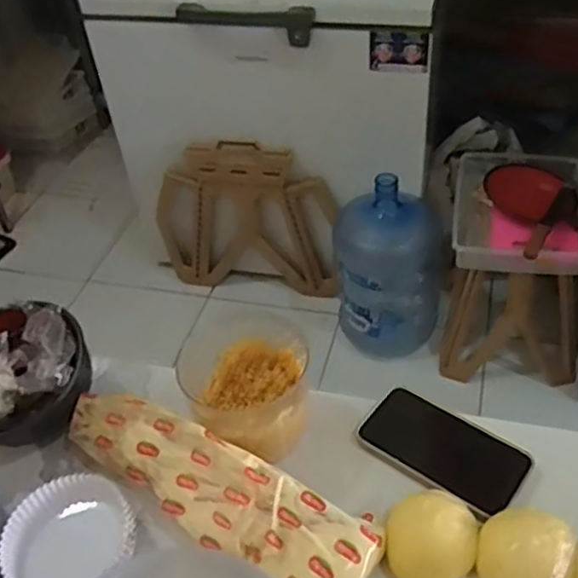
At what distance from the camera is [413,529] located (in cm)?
53.6

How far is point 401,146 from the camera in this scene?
1613 millimetres

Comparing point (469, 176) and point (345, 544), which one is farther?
point (469, 176)

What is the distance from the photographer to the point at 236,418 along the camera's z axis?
58.1cm

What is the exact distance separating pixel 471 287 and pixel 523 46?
0.913 m

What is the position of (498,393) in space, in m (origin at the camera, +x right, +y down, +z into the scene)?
(0.533, 0.266, 1.704)

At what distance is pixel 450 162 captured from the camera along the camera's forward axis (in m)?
1.978

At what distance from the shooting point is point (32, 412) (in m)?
0.651

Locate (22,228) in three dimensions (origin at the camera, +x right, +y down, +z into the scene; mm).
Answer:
(-918, -208, 2367)

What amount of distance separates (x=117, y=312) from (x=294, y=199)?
698mm

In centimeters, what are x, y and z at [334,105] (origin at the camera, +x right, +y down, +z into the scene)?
(10.8, -43.5, 158.5)

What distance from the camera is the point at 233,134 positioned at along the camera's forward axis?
1733mm

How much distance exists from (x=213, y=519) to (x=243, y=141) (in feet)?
4.233

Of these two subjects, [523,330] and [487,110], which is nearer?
[523,330]

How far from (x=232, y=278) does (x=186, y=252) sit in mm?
157

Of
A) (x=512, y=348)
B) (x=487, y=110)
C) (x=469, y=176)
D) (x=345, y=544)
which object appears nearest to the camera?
(x=345, y=544)

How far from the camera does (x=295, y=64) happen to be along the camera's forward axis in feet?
5.106

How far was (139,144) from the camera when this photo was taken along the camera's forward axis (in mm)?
1855

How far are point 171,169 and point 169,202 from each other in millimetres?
139

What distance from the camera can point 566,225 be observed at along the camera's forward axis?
1485mm

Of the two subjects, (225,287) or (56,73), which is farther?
(56,73)

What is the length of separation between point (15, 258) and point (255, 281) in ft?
2.754

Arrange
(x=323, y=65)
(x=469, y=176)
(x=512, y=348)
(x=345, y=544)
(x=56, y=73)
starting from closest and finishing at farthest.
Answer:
(x=345, y=544) < (x=323, y=65) < (x=512, y=348) < (x=469, y=176) < (x=56, y=73)
